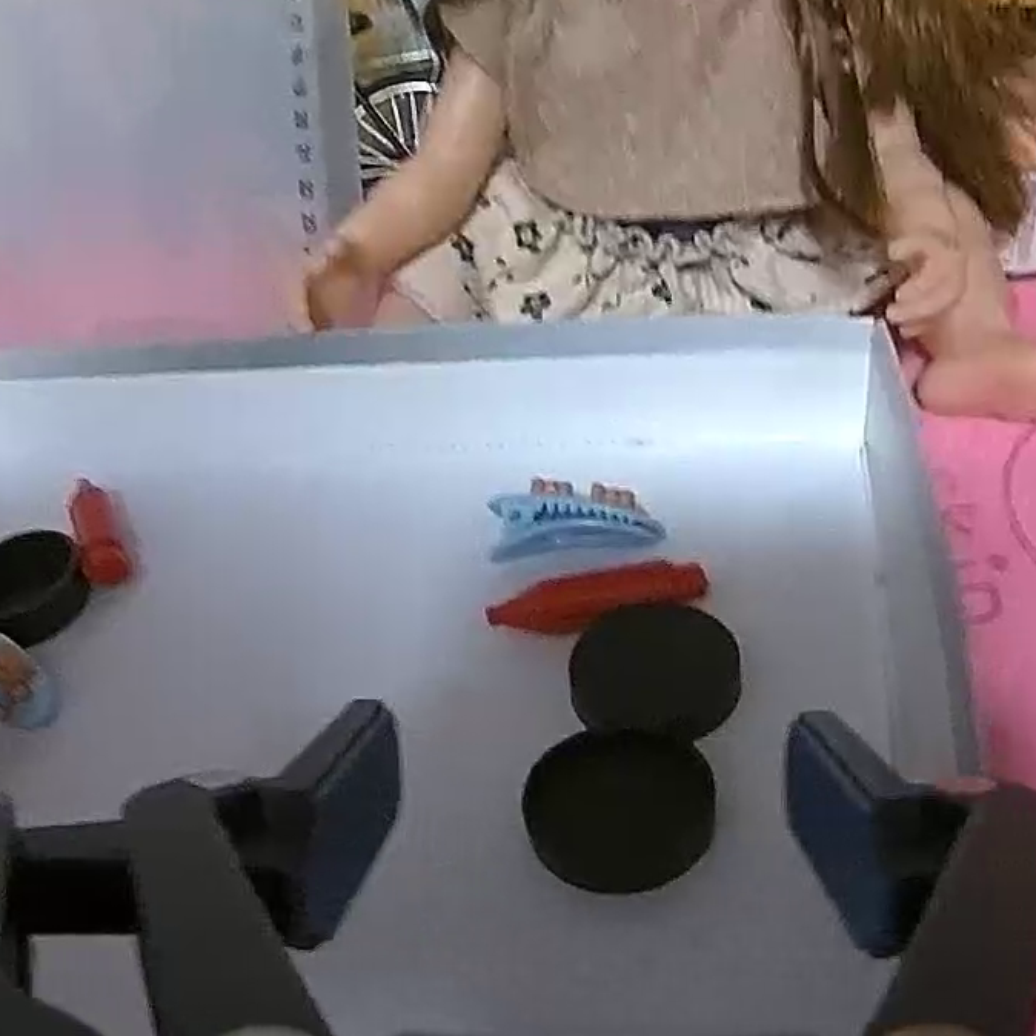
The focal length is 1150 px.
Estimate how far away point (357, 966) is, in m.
0.173
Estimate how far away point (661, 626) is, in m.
0.225
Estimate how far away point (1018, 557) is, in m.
0.244
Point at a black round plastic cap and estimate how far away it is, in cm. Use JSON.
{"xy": [22, 586], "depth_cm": 24.5}
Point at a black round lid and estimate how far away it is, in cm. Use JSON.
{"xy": [620, 815], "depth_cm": 19.1}
